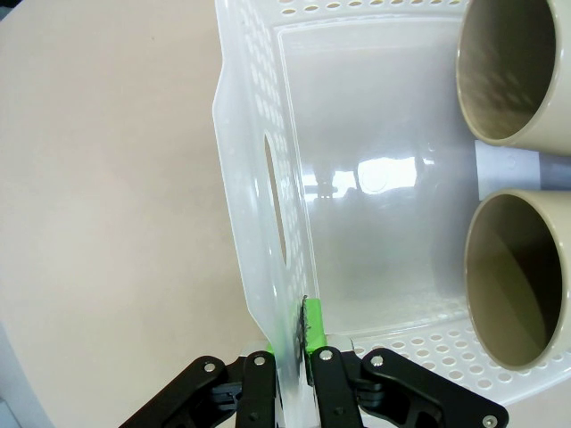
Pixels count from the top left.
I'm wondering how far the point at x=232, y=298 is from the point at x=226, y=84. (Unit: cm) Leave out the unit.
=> 16
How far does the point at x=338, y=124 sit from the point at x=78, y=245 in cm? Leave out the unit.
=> 23
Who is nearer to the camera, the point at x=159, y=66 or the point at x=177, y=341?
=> point at x=159, y=66
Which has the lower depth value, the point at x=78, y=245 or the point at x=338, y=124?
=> point at x=338, y=124
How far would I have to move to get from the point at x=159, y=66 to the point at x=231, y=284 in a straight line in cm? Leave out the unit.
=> 16
